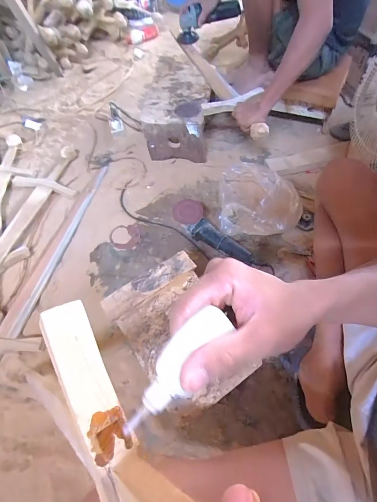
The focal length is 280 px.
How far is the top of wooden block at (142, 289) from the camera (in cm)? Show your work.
Opposite edges: (104, 312), (190, 257)
Physical span ~ 24.7 cm
Span in pixels = sqrt((190 - 104)**2 + (312 - 257)**2) = 102 px
Distance = focal length * physical span / span in pixels = 280 * 24.7 / 102 = 67.8 cm
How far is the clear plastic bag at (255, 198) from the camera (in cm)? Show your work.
Opposite edges: (219, 200), (301, 200)
Physical span ~ 28.3 cm
Span in pixels = 301 - 219 = 82 px
Distance = focal length * physical span / span in pixels = 280 * 28.3 / 82 = 96.6 cm
